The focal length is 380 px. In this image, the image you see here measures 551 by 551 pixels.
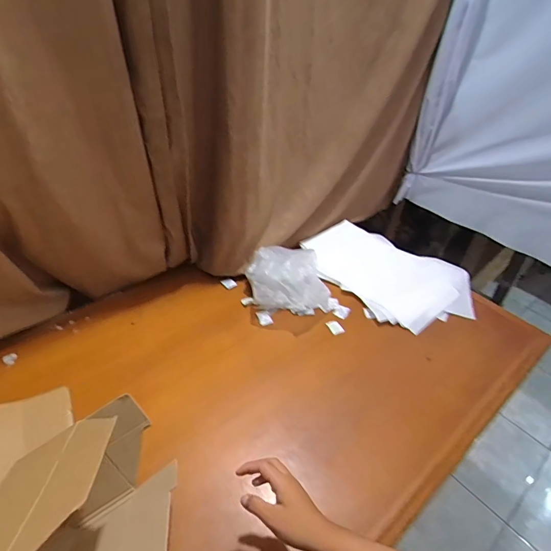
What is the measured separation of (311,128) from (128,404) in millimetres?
758

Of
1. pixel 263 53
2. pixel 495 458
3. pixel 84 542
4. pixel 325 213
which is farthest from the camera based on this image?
pixel 495 458

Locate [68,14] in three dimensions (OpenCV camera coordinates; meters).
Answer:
(-0.304, -0.383, 0.564)

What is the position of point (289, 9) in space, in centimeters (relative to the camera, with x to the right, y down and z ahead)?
(2.6, -51.1, 73.7)

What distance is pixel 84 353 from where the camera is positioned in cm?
84.6

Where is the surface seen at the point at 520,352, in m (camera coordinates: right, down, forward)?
(0.543, 0.171, 0.850)

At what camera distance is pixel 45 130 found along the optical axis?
25.08 inches

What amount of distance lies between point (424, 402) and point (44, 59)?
90.0 cm

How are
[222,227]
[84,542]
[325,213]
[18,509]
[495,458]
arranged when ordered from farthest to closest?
[495,458], [325,213], [222,227], [84,542], [18,509]

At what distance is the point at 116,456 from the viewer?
0.567 metres

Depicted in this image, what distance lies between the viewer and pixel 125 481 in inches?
22.47

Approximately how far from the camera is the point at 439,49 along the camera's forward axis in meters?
1.016

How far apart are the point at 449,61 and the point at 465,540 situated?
1405 millimetres

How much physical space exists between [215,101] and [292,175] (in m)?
0.281

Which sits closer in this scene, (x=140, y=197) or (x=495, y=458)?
(x=140, y=197)

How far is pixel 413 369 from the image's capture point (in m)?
0.830

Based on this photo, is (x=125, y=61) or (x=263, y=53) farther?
(x=263, y=53)

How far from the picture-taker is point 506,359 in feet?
2.771

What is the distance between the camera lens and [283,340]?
34.55 inches

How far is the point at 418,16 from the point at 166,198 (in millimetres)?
756

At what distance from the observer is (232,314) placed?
36.28 inches

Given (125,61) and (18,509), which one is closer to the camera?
(18,509)

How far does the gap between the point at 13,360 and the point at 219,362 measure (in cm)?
42.5
